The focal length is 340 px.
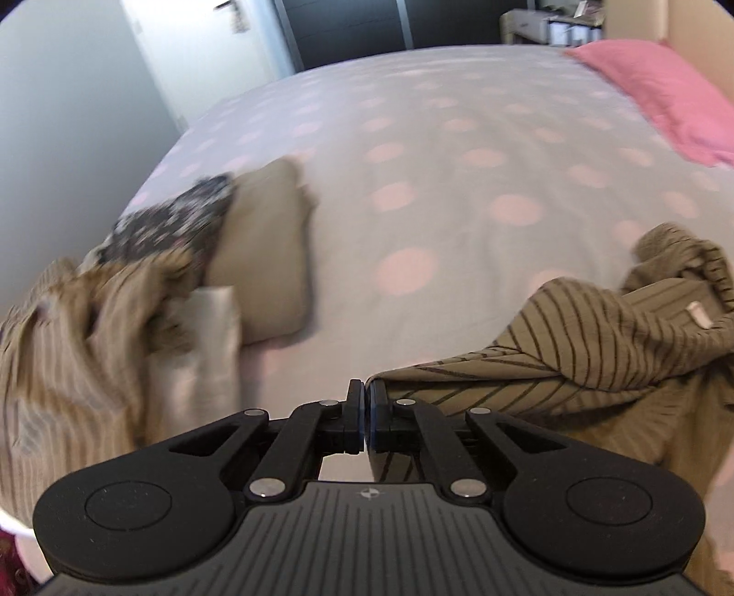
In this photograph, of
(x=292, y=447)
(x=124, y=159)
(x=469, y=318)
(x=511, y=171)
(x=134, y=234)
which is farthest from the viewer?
(x=124, y=159)

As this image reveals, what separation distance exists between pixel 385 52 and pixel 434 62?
1170 millimetres

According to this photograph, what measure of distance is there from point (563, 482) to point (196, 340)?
27.7 cm

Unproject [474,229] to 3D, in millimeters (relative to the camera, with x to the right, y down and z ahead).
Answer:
(135, -100, 422)

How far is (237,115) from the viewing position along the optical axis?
0.978 meters

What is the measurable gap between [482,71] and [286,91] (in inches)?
26.37

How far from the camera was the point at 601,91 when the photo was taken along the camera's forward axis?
69.2cm

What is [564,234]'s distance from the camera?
0.393 meters

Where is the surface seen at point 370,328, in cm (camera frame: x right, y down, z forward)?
(0.0, 2.2, 36.2)

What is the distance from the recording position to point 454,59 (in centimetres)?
95.6

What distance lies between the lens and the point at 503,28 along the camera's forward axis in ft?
5.019

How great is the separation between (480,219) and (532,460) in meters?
0.412

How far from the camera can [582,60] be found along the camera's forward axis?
0.828 metres

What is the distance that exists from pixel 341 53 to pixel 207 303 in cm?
223.7

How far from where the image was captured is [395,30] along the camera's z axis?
1.657 meters

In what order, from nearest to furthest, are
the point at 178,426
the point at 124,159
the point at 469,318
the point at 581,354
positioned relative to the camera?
the point at 581,354 → the point at 178,426 → the point at 469,318 → the point at 124,159

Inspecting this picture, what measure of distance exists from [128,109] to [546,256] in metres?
2.290

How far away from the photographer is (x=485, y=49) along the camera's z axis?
1028 mm

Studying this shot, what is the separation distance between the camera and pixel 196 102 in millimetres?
1896

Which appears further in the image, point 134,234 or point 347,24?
point 347,24

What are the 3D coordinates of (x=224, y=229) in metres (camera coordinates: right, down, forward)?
(-0.194, -0.102, 0.418)

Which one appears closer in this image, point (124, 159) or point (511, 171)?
point (511, 171)

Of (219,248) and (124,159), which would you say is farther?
(124,159)
